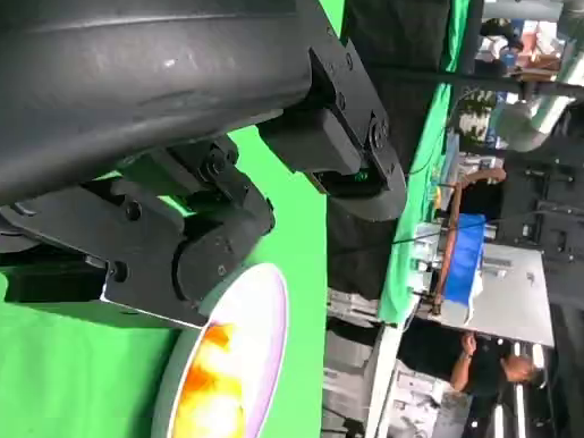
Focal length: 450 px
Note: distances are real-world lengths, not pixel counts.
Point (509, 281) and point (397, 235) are 2.7ft apart.
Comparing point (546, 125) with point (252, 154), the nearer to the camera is point (252, 154).
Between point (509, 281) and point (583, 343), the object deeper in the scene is point (583, 343).
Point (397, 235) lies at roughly 3.6ft from the camera.
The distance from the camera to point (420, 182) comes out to 3.4ft.
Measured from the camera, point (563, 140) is 8.0ft away.
